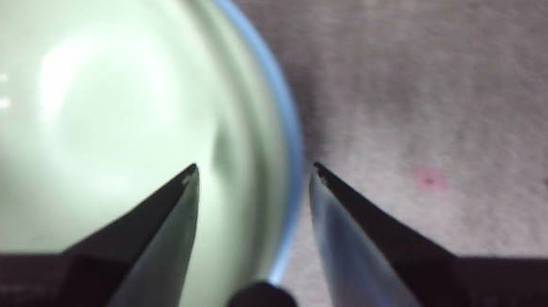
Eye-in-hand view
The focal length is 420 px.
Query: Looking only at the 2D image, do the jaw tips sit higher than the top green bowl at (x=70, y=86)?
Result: no
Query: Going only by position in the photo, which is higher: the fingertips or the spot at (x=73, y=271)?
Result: the fingertips
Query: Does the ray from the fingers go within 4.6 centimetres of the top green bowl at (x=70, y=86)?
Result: no
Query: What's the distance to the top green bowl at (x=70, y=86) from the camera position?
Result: 18 centimetres
